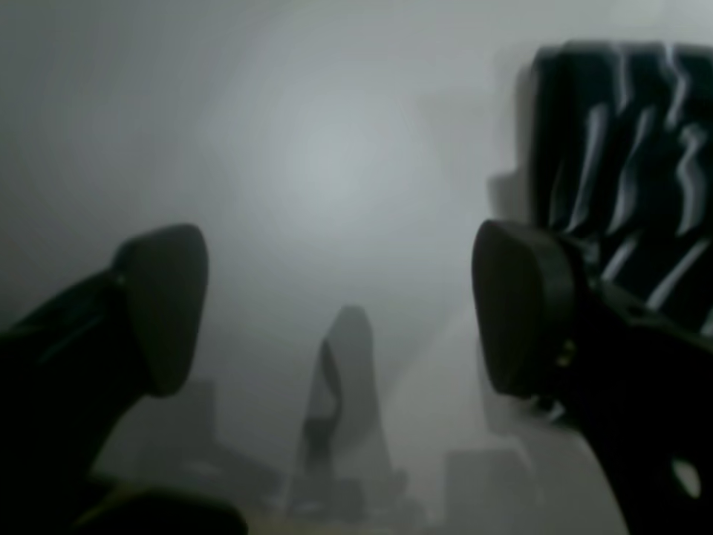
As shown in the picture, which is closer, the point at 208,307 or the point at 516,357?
the point at 516,357

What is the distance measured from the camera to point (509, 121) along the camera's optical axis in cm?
21.4

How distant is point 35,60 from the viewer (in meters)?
0.260

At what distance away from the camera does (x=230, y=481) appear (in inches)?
8.48

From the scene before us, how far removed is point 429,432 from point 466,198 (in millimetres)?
122

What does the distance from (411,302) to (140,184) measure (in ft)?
0.578

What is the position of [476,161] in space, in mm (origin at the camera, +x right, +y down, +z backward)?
(63, -56, -214)

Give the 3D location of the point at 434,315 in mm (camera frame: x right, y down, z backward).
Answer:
(40, 25, -209)

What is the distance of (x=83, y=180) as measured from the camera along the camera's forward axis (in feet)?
0.812

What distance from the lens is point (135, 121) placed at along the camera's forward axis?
24.6 centimetres

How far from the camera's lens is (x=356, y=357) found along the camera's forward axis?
213mm

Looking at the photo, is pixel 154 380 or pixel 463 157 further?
pixel 463 157

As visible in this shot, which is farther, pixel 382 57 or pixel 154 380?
pixel 382 57

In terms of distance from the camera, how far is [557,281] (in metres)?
0.070

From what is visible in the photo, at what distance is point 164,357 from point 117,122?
0.739ft

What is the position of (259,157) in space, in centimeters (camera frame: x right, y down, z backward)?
(-5.6, -6.4, -23.2)

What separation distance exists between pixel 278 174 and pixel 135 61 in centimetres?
12.3

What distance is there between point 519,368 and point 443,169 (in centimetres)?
15.6

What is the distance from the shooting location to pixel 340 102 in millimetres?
229

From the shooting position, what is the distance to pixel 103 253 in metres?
0.241

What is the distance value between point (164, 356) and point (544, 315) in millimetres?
75
